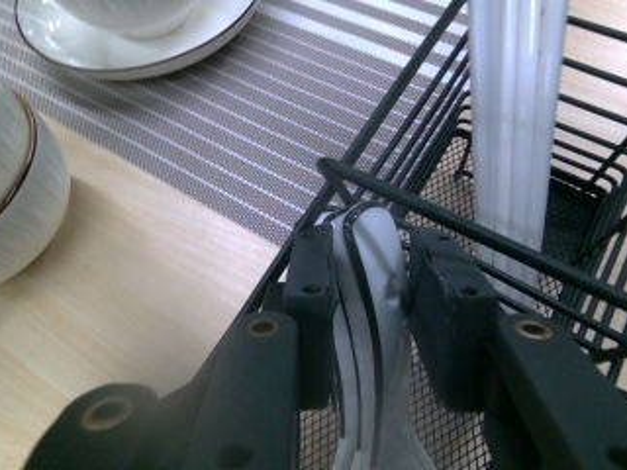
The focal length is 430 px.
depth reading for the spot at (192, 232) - 25 cm
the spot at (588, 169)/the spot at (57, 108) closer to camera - the spot at (588, 169)
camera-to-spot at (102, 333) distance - 23 cm
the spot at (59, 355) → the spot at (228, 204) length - 12 cm
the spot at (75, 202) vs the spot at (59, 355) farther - the spot at (75, 202)
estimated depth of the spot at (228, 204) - 26 cm
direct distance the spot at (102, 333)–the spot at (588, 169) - 28 cm
